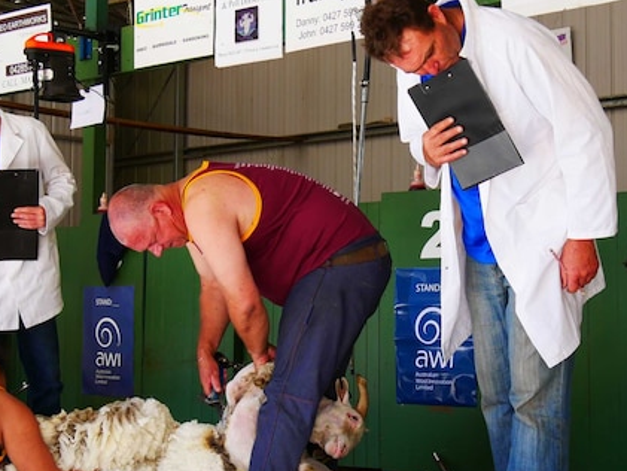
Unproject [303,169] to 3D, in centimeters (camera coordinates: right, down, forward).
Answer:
(-14, -89, 1384)

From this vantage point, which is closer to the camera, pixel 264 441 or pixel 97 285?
pixel 264 441

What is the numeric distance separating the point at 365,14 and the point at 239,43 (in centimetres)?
266

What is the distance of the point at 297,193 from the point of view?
3.30 meters

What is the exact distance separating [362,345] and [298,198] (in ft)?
6.27

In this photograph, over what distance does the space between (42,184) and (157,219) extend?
5.82ft

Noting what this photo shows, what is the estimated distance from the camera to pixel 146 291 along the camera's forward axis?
5.93 metres

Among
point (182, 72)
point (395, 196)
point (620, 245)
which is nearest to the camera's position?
point (620, 245)

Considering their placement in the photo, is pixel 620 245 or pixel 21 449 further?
pixel 620 245

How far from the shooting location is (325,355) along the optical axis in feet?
10.4

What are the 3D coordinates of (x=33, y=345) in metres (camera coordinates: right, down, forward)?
(-1.24, 0.48, 4.67)

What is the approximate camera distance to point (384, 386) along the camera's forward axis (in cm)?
491

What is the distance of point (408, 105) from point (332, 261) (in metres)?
0.54

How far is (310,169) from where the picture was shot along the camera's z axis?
13682 millimetres

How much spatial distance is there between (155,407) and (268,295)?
2.00 ft

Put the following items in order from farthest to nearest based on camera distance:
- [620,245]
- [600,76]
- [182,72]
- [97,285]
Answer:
[182,72]
[600,76]
[97,285]
[620,245]

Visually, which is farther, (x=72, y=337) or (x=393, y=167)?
(x=393, y=167)

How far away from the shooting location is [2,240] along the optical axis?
182 inches

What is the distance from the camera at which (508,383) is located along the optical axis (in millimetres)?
3002

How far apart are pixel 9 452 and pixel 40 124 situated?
2.02 m

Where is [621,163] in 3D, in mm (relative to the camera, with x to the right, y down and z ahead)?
(3261, -763, 10722)

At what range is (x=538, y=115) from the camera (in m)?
2.89

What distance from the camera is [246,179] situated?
128 inches
